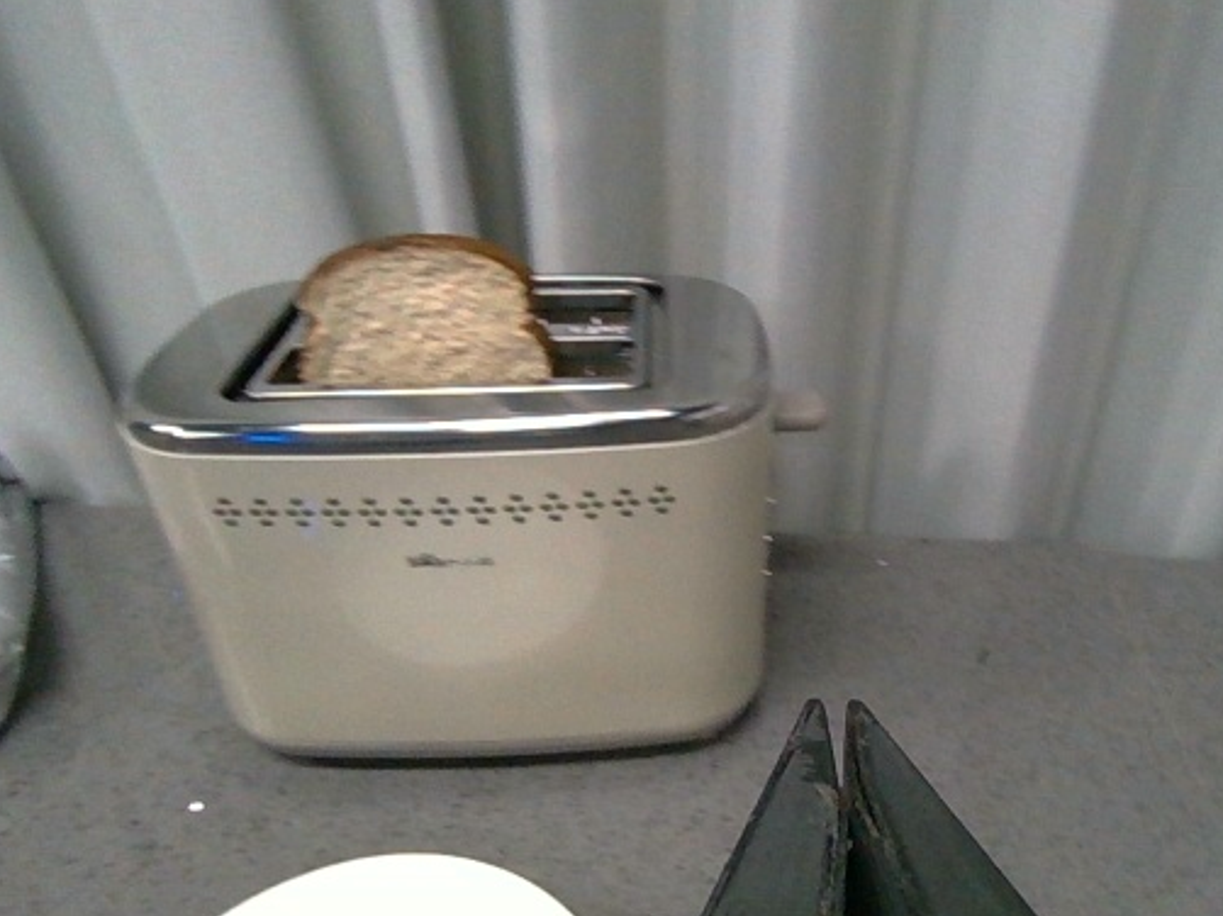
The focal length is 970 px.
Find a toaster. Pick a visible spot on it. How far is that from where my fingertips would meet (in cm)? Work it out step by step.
Where the fingertips would meet: at (805, 727), depth ≈ 10.0 cm
Toaster: at (432, 571), depth ≈ 38.0 cm
Ahead = object depth - fingertip depth = 38.0 - 10.0 = 28.0 cm
Right of the fingertips ≈ -12.4 cm
Down from the fingertips ≈ 0.2 cm
Distance = √(ahead² + right² + down²) = √(28.0² + (-12.4)² + 0.2²) = 30.6 cm
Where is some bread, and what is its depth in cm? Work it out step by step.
Position in the image: (417, 308)
Edges: (303, 310), (529, 310)
Apparent size = 529 - 303 = 226 px
True size ≈ 8.8 cm
Distance = focal length · true size / apparent size = 970 · 8.8 / 226 = 37.8 cm
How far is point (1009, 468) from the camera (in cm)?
58.4
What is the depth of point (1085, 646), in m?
0.53
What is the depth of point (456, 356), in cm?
37.8
